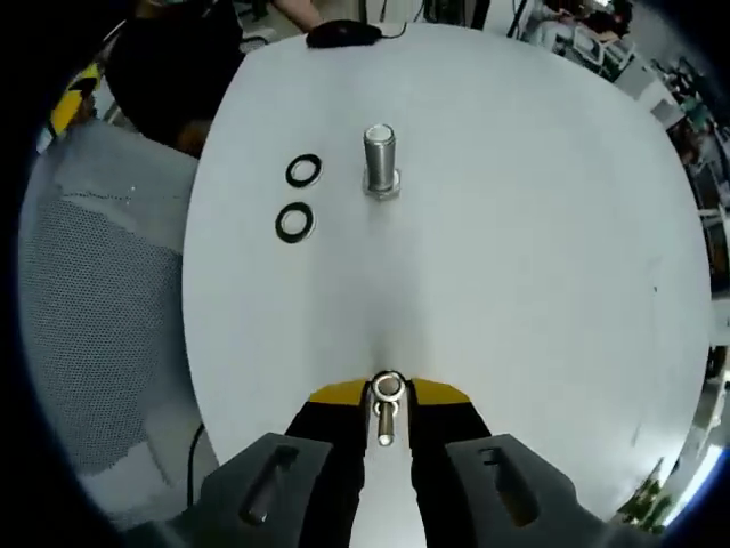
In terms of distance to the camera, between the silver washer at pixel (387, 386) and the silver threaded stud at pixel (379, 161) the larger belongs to the silver threaded stud.
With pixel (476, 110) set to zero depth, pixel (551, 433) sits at -0.045 meters.
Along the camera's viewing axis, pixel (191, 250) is 0.196 meters out.
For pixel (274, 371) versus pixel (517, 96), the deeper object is pixel (517, 96).
